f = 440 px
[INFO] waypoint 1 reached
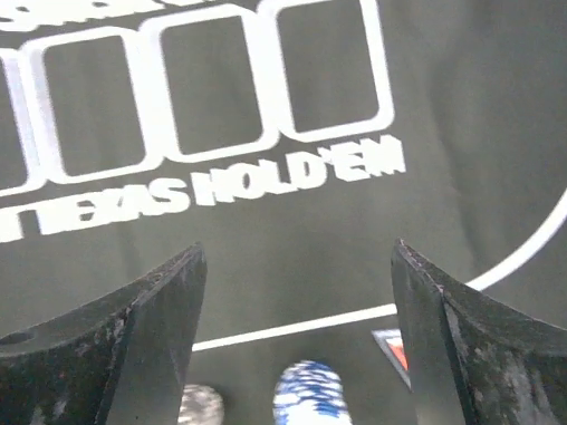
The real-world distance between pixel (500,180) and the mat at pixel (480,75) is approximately 7.3 cm.
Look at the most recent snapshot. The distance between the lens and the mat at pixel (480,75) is 28.4 cm.
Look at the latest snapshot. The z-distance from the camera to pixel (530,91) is 28.3 cm.
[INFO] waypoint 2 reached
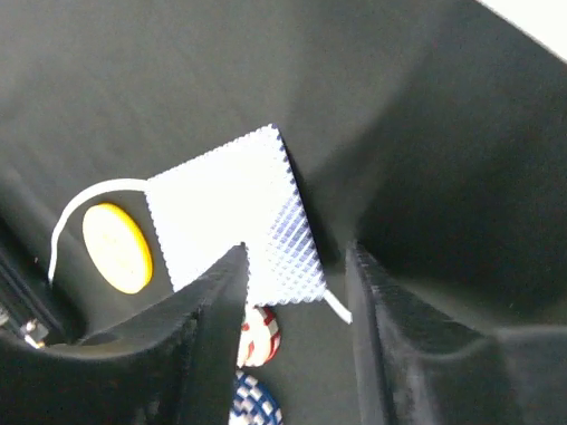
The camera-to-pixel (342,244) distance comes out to 15.3 cm.
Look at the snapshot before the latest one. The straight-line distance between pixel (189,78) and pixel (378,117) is 12.8 cm.
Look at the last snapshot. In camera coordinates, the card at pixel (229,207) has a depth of 17.7 cm.
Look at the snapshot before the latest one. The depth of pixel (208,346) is 30.5 cm.
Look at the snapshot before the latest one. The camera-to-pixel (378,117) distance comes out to 28.9 cm.
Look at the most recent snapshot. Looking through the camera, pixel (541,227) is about 11.2 cm away.
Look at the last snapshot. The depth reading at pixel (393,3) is 11.3 cm.
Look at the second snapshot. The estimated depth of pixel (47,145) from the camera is 24.9 cm.
